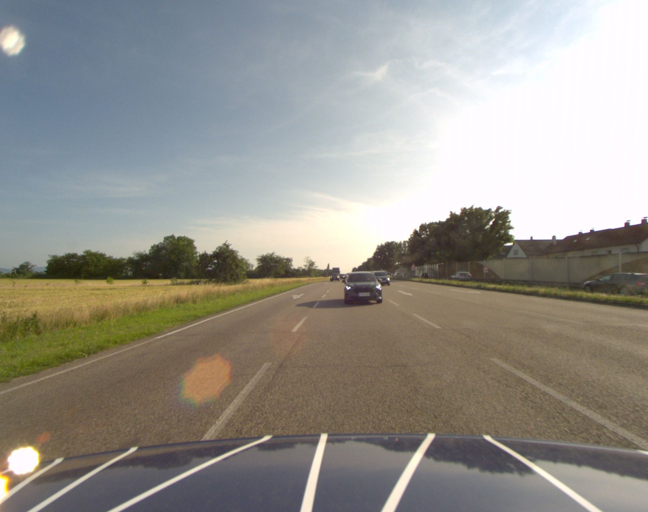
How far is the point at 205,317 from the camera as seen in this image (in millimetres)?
12478

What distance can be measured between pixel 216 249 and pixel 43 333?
102ft

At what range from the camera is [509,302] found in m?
13.7

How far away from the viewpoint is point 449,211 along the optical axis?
67.0m

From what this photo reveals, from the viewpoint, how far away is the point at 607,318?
9.01 metres

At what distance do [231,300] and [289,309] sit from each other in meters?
6.24

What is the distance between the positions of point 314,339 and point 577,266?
32441mm

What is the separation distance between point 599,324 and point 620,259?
2348 centimetres

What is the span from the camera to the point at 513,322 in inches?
347

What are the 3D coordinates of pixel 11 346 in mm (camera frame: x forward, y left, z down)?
(8305, 8319, 2425)

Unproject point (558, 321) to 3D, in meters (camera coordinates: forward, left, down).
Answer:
(8.74, -6.54, 1.84)

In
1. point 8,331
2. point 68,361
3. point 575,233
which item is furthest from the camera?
point 575,233

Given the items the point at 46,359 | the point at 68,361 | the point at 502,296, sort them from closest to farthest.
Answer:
the point at 68,361, the point at 46,359, the point at 502,296

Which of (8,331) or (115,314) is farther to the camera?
(115,314)

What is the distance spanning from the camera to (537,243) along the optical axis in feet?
262

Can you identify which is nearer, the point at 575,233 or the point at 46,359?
the point at 46,359

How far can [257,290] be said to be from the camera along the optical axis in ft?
95.4

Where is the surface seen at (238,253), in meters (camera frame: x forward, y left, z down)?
(40.79, 10.93, -0.28)

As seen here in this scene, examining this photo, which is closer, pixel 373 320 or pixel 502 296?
pixel 373 320

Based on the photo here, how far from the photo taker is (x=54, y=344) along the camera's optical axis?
8.22m

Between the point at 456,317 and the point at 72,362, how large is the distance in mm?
10141

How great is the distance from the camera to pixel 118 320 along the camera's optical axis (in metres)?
12.0

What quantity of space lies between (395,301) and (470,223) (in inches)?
2058
